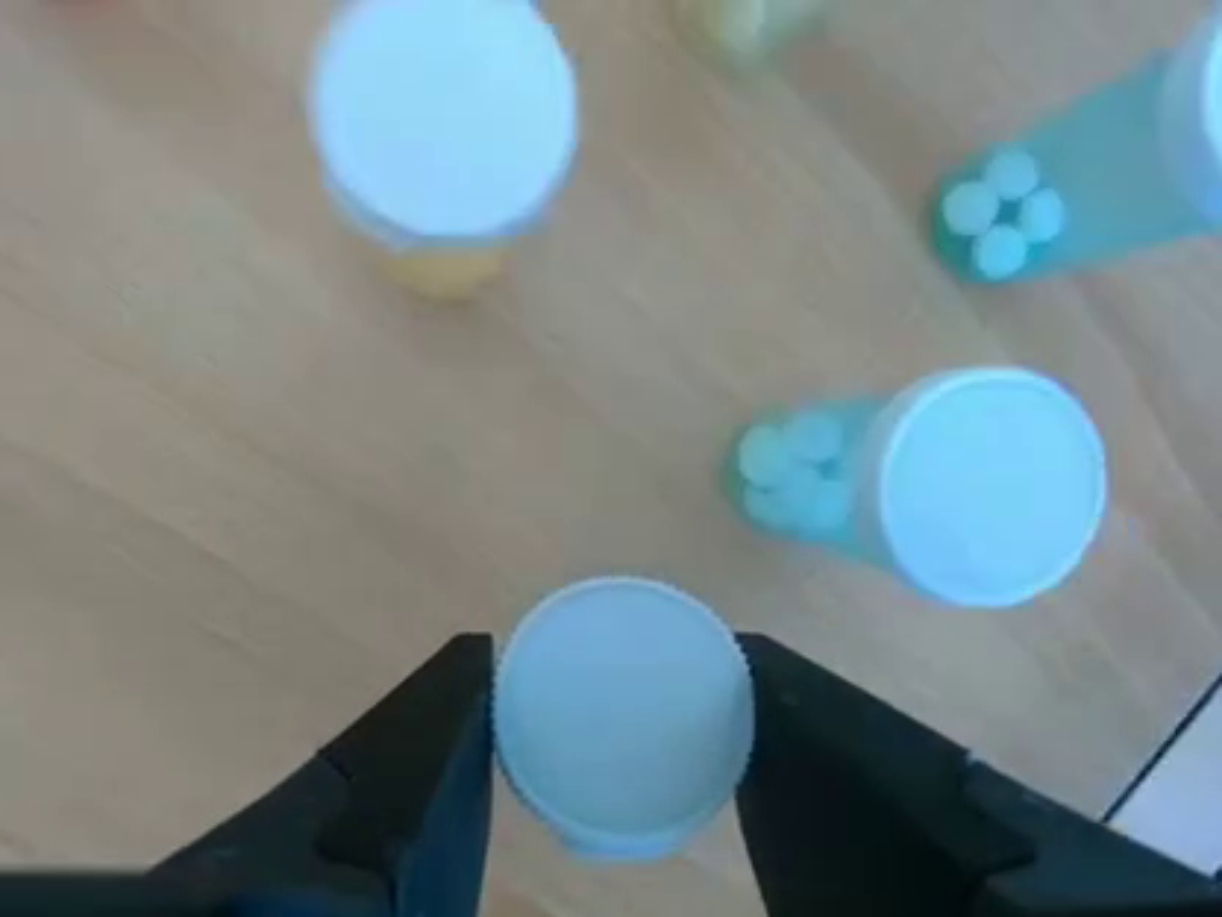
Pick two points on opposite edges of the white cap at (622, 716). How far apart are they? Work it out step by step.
True size: about 2.8 cm
Endpoints: (622, 577), (622, 856)
Apparent size = 856 - 577 = 279 px
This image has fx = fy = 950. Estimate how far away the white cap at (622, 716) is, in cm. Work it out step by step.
Distance from the camera = focal length * true size / apparent size = 950 * 2.8 / 279 = 9.5 cm
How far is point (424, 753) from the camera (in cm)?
7.4
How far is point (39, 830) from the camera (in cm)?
29.4
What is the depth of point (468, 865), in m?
0.08
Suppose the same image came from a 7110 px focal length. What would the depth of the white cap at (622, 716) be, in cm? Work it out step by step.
Distance from the camera = focal length * true size / apparent size = 7110 * 2.8 / 279 = 71.4 cm
